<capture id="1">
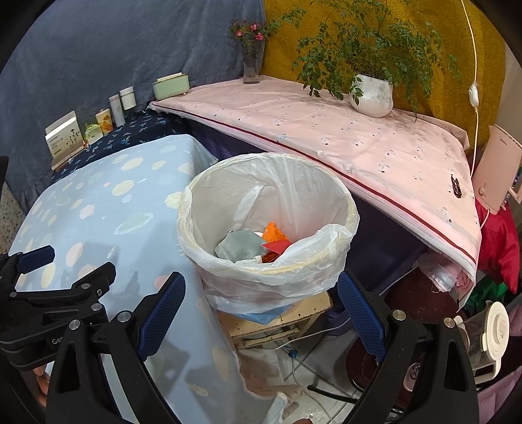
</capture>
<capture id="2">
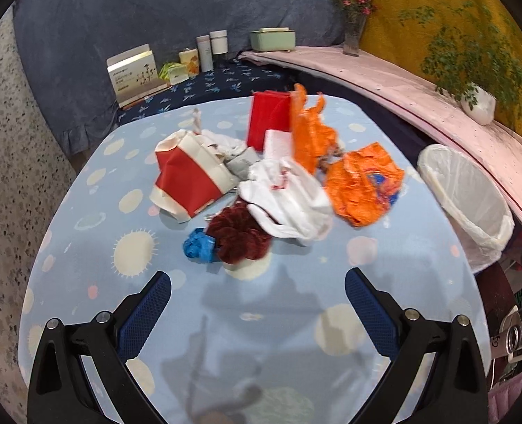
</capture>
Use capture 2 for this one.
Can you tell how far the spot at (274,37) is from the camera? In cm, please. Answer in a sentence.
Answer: The spot at (274,37) is at a depth of 71.5 cm.
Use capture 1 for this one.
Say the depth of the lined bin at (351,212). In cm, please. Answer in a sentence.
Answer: The lined bin at (351,212) appears at a camera distance of 24.7 cm.
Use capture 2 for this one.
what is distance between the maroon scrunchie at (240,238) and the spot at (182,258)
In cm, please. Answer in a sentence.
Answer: In the real scene, the maroon scrunchie at (240,238) and the spot at (182,258) are separated by 7.0 cm, point to point.
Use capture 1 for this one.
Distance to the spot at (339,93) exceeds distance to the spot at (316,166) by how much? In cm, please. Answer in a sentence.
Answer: The camera's distance to the spot at (339,93) is greater than its distance to the spot at (316,166) by 20.4 cm.
